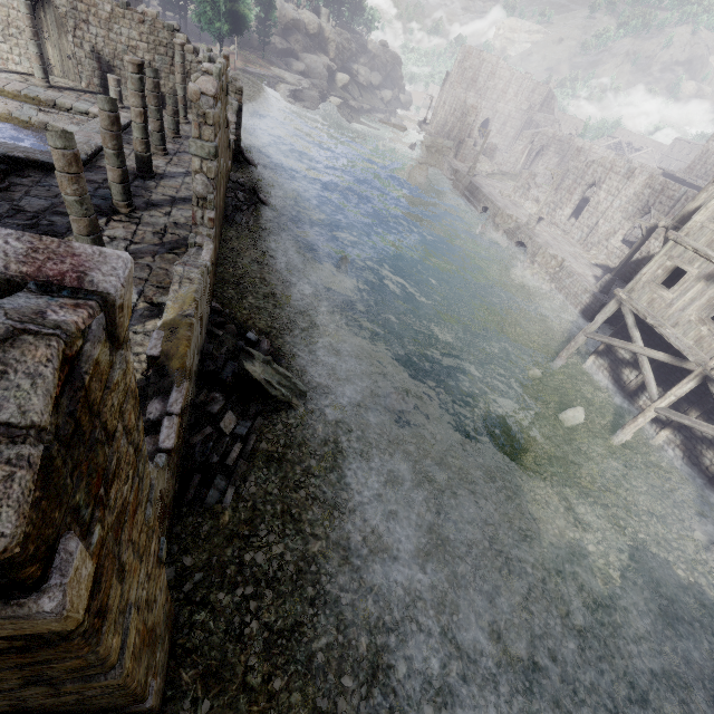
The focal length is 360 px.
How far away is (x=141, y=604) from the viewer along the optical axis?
307 cm

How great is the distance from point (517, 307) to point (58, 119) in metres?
27.2

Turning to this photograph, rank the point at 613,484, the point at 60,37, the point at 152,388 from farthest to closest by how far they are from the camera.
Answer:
the point at 60,37 > the point at 613,484 > the point at 152,388

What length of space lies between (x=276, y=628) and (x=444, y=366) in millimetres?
12234

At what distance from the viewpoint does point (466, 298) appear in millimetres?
22656

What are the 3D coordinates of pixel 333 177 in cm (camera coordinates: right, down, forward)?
(-229, -1707, 3403)

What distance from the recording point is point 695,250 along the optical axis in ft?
44.9

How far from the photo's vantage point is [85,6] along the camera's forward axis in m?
19.8

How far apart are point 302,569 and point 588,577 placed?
8660 mm

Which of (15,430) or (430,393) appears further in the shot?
(430,393)

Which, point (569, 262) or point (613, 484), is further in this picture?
point (569, 262)

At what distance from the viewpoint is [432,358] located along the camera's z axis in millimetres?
16844

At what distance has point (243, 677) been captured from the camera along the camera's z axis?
6227mm

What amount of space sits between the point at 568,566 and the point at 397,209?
96.8ft

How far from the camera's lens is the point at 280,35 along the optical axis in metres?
79.2

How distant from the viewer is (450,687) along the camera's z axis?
7.56 m

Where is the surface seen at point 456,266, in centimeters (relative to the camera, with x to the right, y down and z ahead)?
(731, -665, 2612)

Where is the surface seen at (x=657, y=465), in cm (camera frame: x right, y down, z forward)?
(1268, 459, 1505)

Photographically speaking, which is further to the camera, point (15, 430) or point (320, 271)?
point (320, 271)

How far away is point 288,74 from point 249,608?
85.6m

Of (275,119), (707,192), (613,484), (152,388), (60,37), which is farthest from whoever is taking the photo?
(275,119)

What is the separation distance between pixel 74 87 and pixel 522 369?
3050cm

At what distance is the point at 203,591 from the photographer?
685 centimetres
